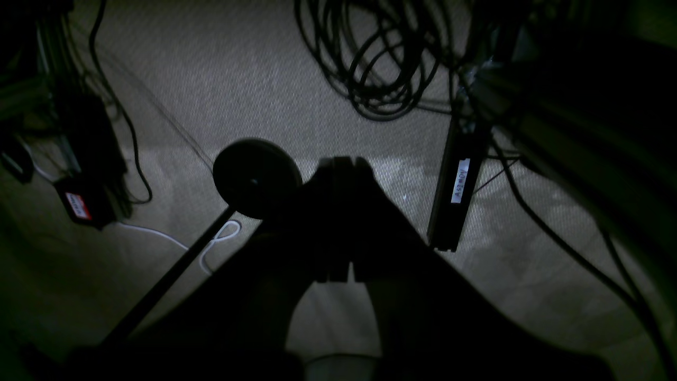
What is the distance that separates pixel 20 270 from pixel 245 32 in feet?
4.856

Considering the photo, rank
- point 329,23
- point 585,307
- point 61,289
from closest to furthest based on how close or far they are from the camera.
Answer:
point 329,23 → point 585,307 → point 61,289

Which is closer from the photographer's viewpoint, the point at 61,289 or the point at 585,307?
the point at 585,307

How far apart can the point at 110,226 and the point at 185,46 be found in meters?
0.716

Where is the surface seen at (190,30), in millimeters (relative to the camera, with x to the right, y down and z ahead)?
(-346, -366, 639)

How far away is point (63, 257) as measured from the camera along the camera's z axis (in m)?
1.113

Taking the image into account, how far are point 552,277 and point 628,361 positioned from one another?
0.468 m

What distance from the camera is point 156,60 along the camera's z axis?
691 millimetres

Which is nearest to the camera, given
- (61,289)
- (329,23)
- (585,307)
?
(329,23)

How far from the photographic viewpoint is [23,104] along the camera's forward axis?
659 mm

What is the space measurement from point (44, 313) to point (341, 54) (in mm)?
1829

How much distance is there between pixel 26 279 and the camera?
48.55 inches

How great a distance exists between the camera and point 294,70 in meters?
0.665

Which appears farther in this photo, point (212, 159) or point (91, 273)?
point (91, 273)

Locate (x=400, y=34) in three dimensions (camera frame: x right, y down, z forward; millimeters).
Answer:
(119, -336, 606)

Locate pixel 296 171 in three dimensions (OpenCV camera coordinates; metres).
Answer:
(-0.132, -0.063, 0.804)

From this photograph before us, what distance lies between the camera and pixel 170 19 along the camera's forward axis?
63.1 cm

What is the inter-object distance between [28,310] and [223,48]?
1.702 metres

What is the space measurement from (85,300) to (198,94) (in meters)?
1.161

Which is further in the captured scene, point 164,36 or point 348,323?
point 348,323

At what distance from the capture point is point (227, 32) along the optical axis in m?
0.632

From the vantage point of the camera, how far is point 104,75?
73.2 cm

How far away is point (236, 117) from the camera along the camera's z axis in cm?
74.8
